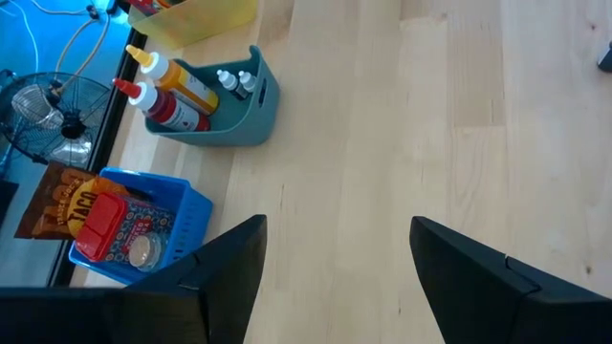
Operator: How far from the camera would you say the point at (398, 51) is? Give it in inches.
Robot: 12.8 inches
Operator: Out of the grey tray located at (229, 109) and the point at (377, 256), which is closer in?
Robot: the point at (377, 256)
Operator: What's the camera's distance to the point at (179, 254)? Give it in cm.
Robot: 31.4 centimeters
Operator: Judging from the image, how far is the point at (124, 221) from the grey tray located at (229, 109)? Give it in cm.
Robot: 17.8 centimeters
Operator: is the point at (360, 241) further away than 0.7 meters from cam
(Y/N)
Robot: N
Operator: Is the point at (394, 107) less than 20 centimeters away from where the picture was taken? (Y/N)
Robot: N
